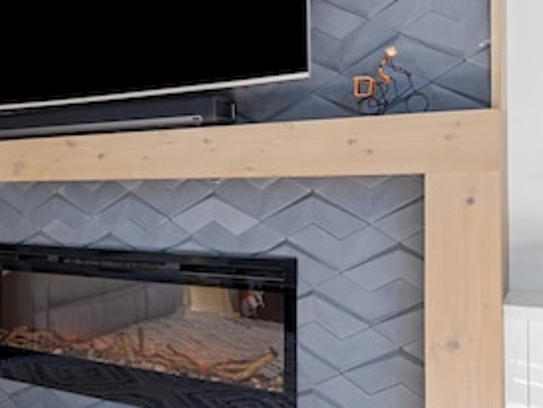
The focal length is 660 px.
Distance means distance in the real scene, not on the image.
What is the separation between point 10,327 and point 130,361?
20.4 inches

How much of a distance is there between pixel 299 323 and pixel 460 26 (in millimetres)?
827

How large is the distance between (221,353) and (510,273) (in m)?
0.80

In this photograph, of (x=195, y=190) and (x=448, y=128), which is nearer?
(x=448, y=128)

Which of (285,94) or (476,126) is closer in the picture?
(476,126)

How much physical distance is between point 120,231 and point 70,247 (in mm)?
207

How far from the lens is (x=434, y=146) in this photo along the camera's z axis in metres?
1.53

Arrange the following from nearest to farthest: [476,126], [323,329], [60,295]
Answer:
[476,126] → [323,329] → [60,295]

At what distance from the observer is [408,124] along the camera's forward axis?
1.54m

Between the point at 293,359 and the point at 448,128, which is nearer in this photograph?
the point at 448,128

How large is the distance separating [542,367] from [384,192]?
1.65ft

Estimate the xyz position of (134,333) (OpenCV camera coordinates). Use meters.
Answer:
(-0.44, 0.40, 2.06)

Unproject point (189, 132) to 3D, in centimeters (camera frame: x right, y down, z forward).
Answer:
(-22, -19, 176)

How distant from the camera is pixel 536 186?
185cm

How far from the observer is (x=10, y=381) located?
2211mm

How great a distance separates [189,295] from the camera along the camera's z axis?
6.43 feet

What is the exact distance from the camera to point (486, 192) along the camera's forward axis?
151 centimetres

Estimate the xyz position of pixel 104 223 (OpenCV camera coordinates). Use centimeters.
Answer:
(-53, 6, 204)

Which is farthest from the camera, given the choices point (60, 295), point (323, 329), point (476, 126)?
point (60, 295)

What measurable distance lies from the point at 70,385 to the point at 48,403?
4.5 inches

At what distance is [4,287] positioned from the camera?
7.41 feet

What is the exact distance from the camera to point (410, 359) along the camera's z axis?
166 cm

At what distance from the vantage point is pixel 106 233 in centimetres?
203
